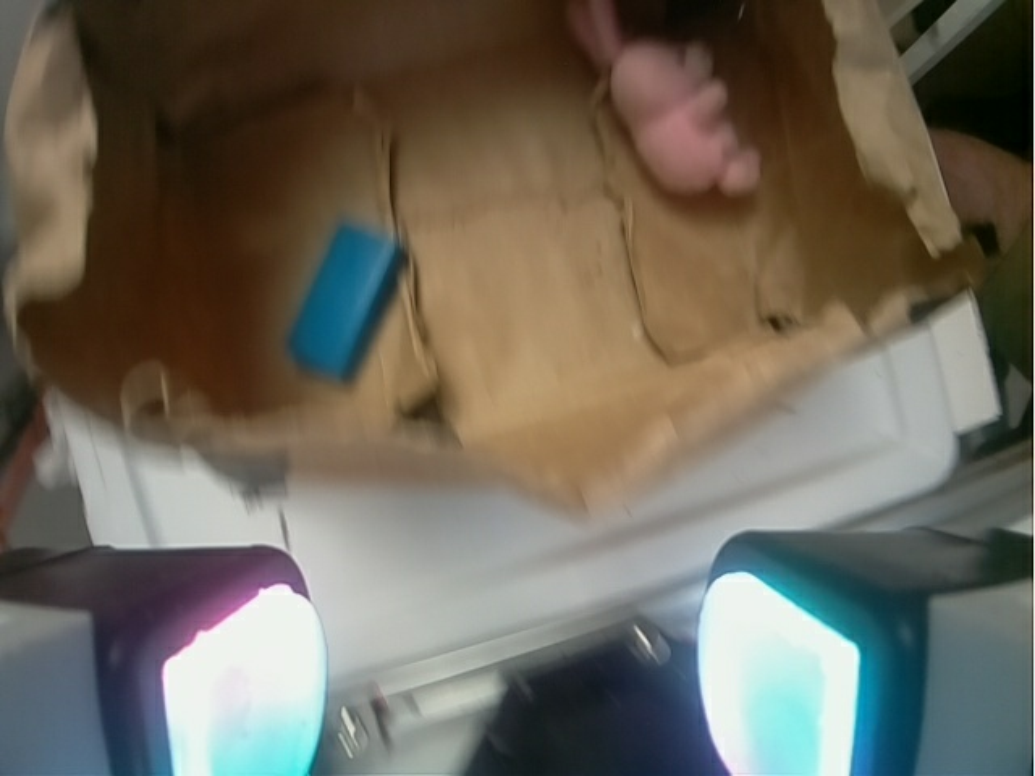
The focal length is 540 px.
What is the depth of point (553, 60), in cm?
23.8
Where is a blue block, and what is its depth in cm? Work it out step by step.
Pixel: (353, 286)
Edge pixels: (316, 372), (377, 234)
Size in pixels = sqrt((377 - 316)^2 + (372 - 234)^2) = 151 px
Physical size ≈ 6.5 cm
Distance from the camera = focal length * physical size / size in pixels = 540 * 6.5 / 151 = 23.2 cm
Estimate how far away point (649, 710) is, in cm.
21.9
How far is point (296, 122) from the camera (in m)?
0.241
